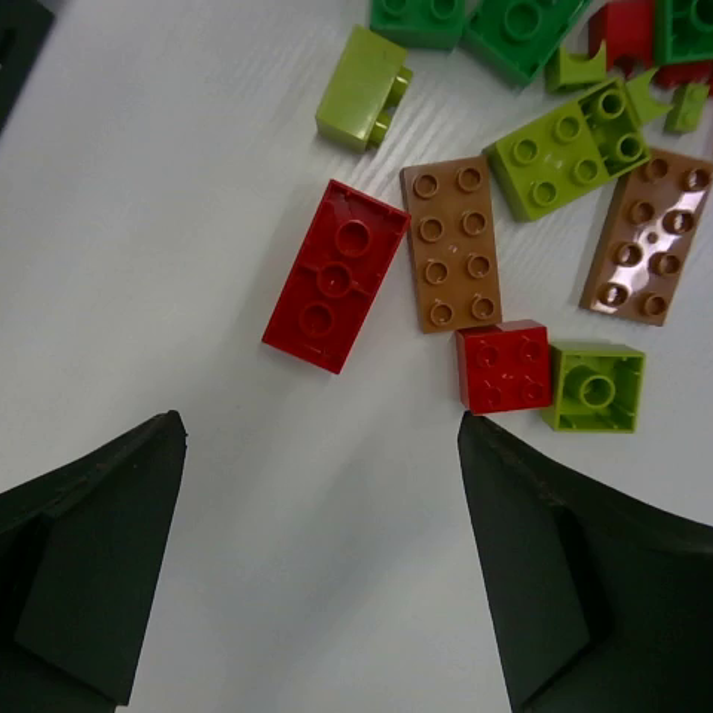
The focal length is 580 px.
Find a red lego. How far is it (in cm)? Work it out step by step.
Pixel: (355, 233)
Edges: (297, 357), (372, 197)
Apparent span = sqrt((372 - 297)^2 + (357 - 197)^2) = 177 px
Actual span ≈ 6.3 cm
Depth = focal length * actual span / apparent span = 580 * 6.3 / 177 = 20.6 cm
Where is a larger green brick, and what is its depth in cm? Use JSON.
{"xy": [694, 30], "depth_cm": 19.6}
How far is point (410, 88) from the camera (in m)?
0.216
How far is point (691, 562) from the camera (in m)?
0.053
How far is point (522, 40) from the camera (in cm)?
20.4
